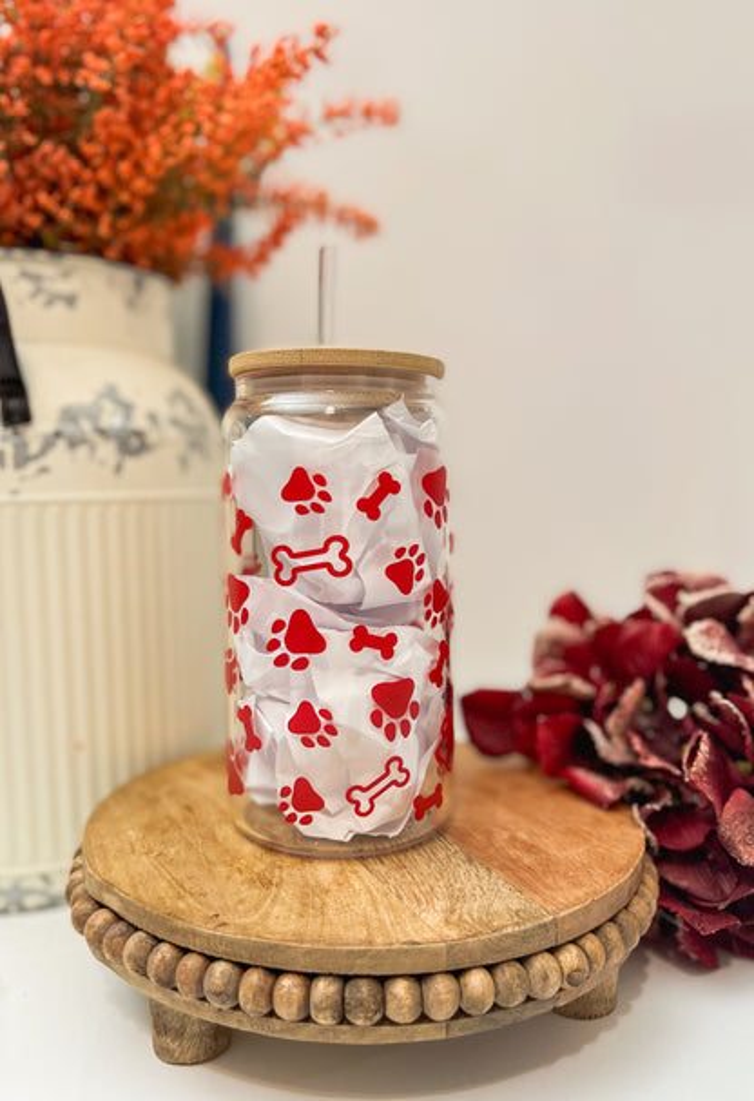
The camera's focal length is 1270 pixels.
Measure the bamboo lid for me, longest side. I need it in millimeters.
67 mm

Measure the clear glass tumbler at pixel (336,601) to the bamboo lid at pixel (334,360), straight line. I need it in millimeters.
77 mm

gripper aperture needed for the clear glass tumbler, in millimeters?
72 mm

